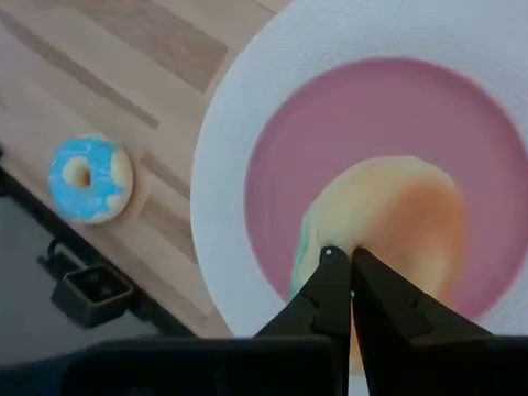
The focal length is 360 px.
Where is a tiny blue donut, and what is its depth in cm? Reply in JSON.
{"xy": [91, 166], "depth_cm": 31.7}
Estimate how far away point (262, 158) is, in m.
0.283
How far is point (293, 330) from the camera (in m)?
0.061
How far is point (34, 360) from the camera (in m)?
0.379
